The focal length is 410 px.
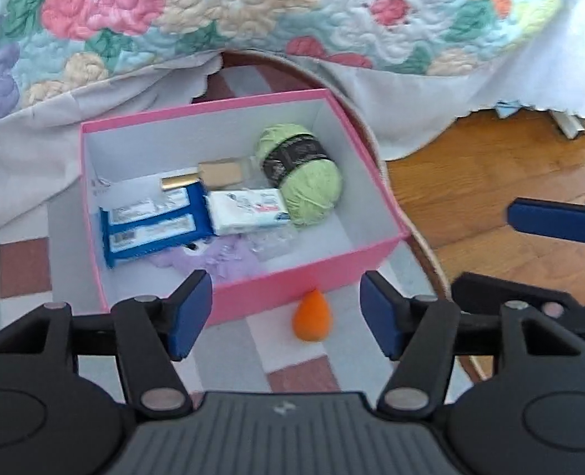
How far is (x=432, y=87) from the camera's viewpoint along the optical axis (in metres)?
0.487

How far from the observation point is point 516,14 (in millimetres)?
403

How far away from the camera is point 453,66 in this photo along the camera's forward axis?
458mm

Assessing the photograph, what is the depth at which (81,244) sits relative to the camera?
1.417ft

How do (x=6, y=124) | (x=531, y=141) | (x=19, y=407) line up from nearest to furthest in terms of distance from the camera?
(x=19, y=407), (x=6, y=124), (x=531, y=141)

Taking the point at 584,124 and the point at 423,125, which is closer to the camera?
the point at 423,125

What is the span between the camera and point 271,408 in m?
0.062

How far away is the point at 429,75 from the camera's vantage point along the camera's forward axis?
1.550 feet

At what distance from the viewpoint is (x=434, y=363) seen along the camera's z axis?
0.074 metres

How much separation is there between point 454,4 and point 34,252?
21.25 inches

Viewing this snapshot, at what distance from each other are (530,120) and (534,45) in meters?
0.242

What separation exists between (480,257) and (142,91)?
1.650ft

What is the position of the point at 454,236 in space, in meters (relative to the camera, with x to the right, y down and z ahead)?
(0.231, 0.002, 0.563)

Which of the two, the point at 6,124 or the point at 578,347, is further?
the point at 6,124

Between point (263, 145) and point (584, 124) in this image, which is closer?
point (263, 145)

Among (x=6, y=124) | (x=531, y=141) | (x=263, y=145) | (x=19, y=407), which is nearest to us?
(x=19, y=407)

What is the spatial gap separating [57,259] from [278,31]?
1.162ft

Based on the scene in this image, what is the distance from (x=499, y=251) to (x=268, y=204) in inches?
14.29

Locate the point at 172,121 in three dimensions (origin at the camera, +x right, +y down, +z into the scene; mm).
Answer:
(-131, -124, 425)

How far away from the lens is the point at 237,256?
0.429 meters

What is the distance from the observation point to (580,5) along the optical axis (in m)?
0.469

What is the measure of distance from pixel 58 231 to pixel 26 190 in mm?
63

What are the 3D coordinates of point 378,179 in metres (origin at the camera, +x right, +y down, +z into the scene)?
(0.091, -0.060, 0.426)
